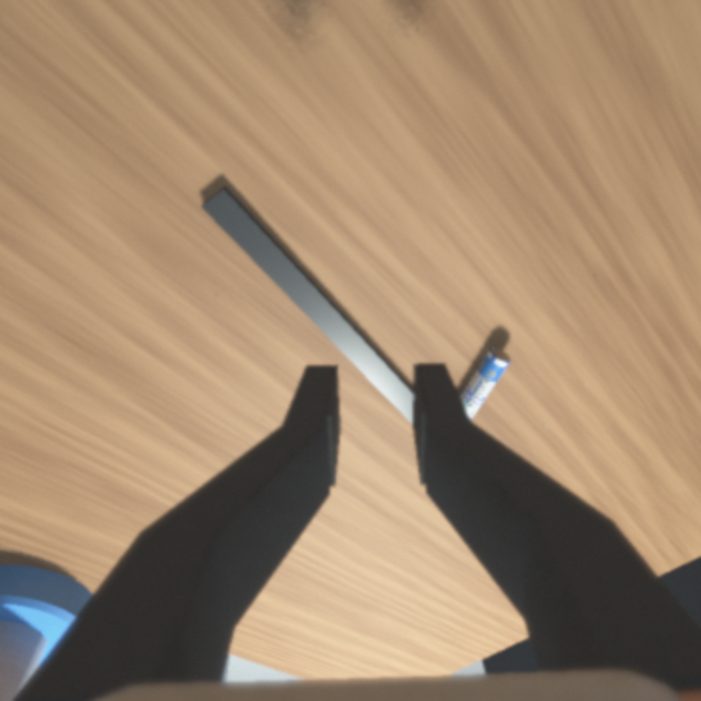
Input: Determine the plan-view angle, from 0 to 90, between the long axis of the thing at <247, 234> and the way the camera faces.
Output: 33°
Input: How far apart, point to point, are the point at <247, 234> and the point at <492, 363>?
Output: 0.12 metres
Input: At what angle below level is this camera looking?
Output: 53°
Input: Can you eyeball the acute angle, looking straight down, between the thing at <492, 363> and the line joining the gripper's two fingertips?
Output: 67°
